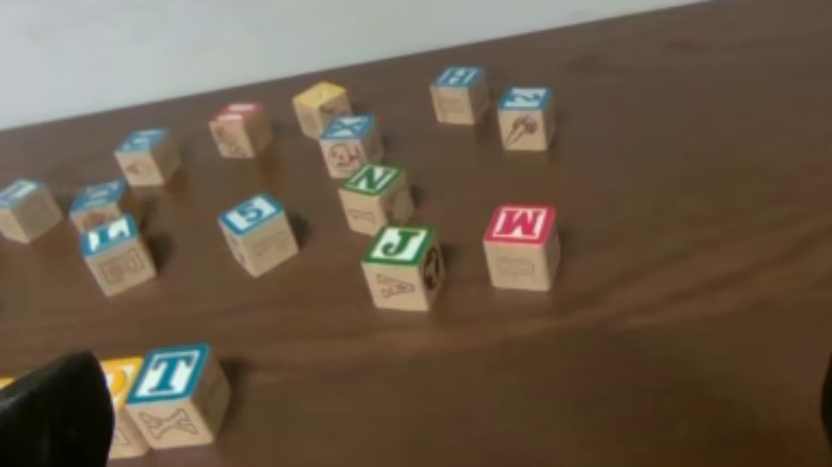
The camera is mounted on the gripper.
- I need the approach-axis distance from the fingertips to the green block seen at (398, 246). I need it in centimetres.
- about 22.2 cm
- Can you confirm the green block seen at (398, 246) lies to the right of the end effector?
- nope
